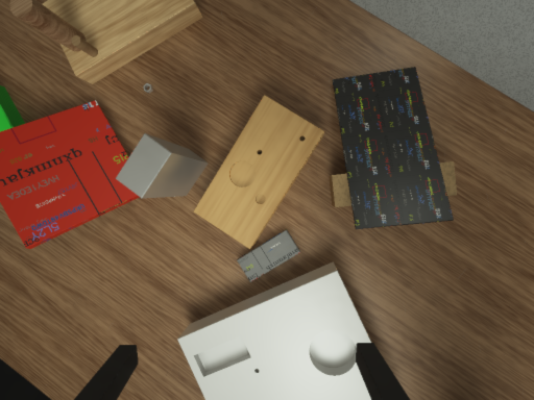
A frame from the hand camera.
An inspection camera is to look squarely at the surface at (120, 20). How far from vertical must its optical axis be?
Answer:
About 0°.
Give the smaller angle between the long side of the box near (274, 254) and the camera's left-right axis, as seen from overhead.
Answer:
About 32°.
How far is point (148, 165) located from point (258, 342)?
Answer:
About 22.2 centimeters.
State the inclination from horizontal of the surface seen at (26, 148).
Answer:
About 29°.
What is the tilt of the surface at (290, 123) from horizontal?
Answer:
About 0°.
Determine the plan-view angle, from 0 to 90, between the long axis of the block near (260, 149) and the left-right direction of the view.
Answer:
About 58°.
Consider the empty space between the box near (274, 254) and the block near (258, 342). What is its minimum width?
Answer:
About 1.9 centimeters.
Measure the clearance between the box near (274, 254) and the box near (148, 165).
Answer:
About 10.2 centimeters.
